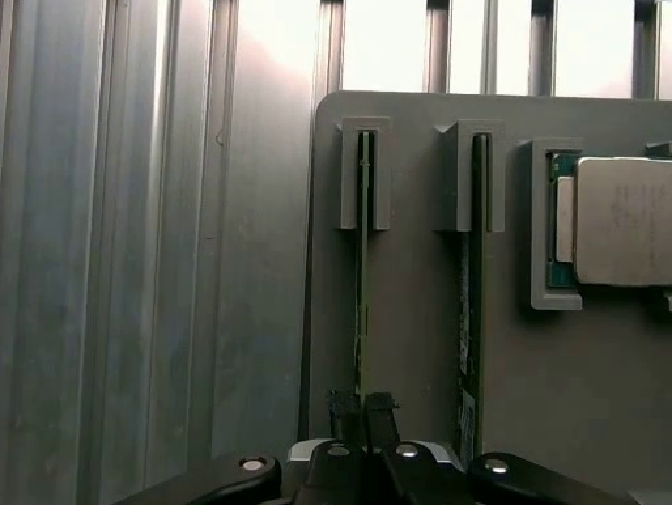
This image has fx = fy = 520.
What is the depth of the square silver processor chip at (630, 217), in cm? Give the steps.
Real span ~ 4.2 cm
Opposite edges: (630, 158), (630, 285)
Span in the image = 285 - 158 = 127 px
Distance from the camera = focal length * real span / span in the image = 520 * 4.2 / 127 = 17.2 cm
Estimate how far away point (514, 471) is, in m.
0.10
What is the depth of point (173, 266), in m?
0.19
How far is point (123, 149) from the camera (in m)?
0.19
